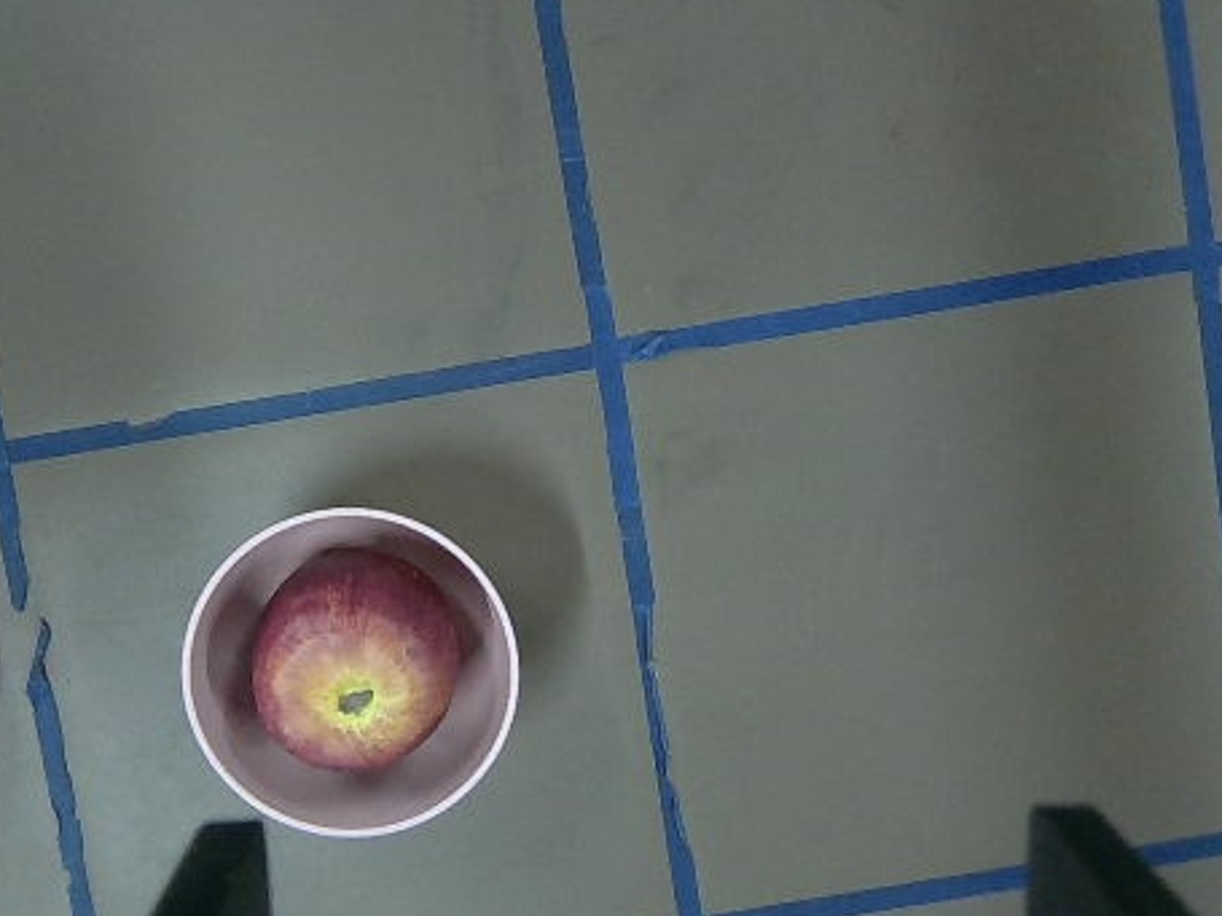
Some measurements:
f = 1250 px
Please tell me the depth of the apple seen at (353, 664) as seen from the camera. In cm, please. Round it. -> 44
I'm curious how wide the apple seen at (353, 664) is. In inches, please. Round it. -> 3
